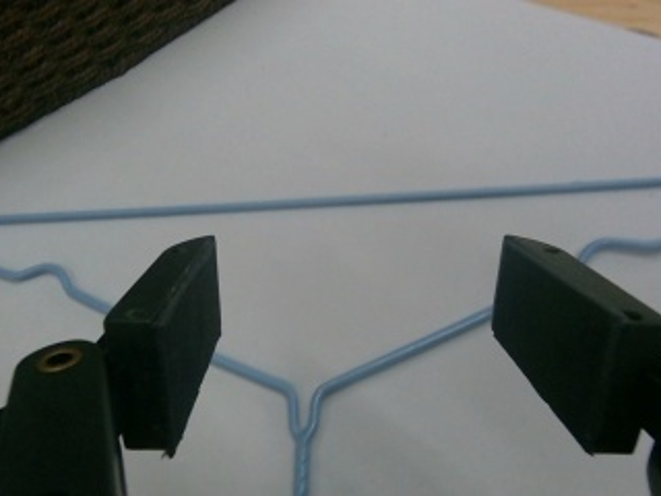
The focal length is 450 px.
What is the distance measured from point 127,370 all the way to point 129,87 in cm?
30.0

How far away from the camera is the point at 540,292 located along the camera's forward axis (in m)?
0.086

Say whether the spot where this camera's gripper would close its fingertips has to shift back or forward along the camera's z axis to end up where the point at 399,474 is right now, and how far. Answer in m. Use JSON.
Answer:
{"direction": "forward", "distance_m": 0.055}

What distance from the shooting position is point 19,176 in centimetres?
27.4

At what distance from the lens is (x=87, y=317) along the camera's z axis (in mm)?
216

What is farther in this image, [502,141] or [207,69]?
[207,69]

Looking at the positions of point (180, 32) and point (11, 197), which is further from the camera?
point (180, 32)

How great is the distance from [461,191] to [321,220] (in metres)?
0.075

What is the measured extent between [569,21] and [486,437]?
0.926 ft

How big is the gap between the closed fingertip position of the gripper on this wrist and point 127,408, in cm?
6.0

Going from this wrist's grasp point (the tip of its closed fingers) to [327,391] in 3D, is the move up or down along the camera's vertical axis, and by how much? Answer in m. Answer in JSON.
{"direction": "down", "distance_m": 0.053}

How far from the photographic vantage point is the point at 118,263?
0.232 meters

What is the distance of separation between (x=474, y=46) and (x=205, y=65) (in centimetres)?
18.7

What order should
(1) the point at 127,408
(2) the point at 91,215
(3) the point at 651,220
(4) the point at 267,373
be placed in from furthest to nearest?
(2) the point at 91,215 → (3) the point at 651,220 → (4) the point at 267,373 → (1) the point at 127,408

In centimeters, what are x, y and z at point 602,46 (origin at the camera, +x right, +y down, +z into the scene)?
(17.3, -12.9, 29.1)

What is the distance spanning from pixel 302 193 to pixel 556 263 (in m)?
0.175

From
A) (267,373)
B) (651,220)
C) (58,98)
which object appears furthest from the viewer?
(58,98)

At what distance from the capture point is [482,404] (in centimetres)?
17.9

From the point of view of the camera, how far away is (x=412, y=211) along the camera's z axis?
0.234m

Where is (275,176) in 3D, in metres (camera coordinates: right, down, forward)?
(-0.031, -0.041, 0.255)

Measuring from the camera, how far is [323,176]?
252 mm

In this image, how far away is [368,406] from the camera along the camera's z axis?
0.182 metres

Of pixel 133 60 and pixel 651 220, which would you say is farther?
pixel 133 60

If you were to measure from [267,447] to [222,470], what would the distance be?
1.9 centimetres

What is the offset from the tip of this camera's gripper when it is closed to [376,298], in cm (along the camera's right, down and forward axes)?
(1.6, 1.7, 9.6)

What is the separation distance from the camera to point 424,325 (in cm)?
20.0

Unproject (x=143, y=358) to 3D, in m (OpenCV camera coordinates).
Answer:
(-0.029, 0.017, 0.067)
